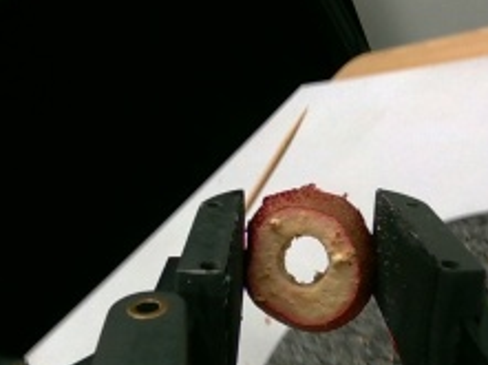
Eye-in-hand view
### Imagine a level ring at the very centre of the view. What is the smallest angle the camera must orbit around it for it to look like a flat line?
22°

